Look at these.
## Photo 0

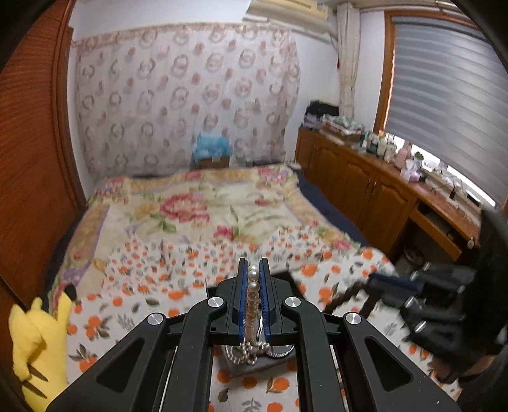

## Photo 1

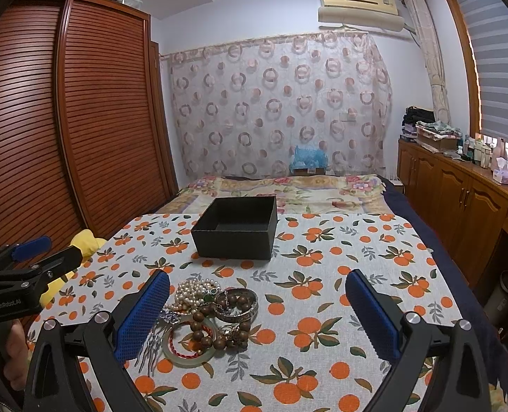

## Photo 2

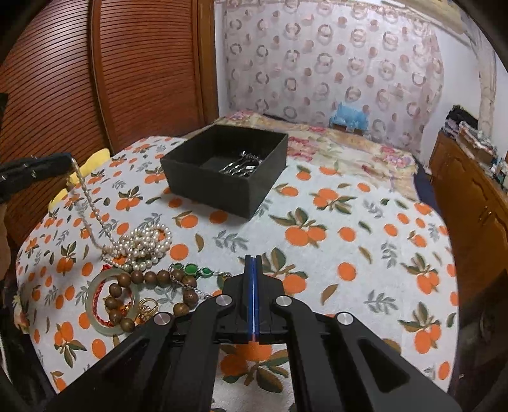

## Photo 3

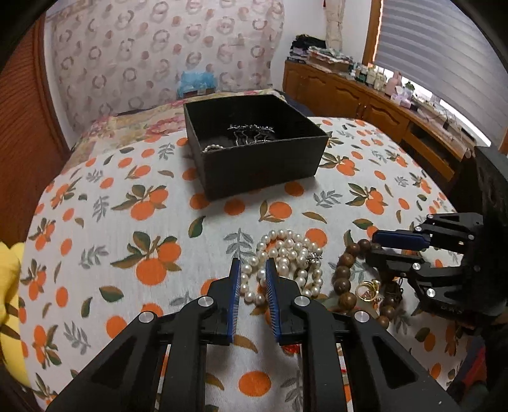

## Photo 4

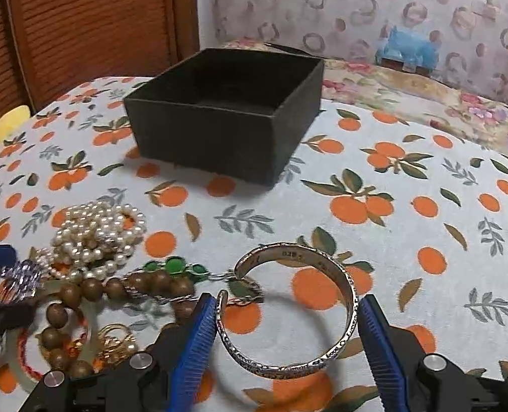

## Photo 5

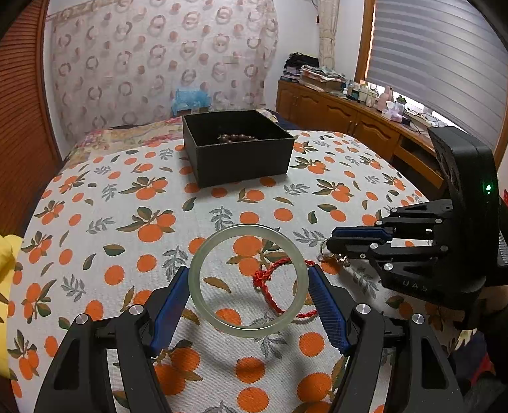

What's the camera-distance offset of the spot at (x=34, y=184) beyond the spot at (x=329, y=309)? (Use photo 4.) 0.1 metres.
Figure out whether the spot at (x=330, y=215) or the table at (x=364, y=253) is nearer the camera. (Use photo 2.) The table at (x=364, y=253).
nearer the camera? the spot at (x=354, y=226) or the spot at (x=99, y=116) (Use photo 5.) The spot at (x=354, y=226).
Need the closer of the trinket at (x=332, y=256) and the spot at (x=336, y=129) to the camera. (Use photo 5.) The trinket at (x=332, y=256).
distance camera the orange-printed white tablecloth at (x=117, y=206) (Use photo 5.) 0.2 metres.
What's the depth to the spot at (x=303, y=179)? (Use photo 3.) 0.2 metres.
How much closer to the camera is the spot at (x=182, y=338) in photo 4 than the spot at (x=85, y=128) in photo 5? 1.3 metres.
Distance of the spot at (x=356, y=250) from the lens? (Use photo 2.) 0.2 metres.
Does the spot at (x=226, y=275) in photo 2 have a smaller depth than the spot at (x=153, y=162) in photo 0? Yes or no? Yes.
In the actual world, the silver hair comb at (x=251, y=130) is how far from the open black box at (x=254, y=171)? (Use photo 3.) 0.1 metres.
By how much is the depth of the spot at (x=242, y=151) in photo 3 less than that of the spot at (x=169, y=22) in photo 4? 1.0 metres.
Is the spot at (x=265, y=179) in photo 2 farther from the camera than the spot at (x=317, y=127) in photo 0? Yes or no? No.
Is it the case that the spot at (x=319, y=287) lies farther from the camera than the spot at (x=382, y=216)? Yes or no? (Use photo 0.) No.
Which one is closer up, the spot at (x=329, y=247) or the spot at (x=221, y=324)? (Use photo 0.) The spot at (x=221, y=324).
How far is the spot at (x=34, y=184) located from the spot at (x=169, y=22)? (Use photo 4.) 1.2 metres.
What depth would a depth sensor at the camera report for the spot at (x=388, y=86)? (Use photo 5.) 1.2 metres.
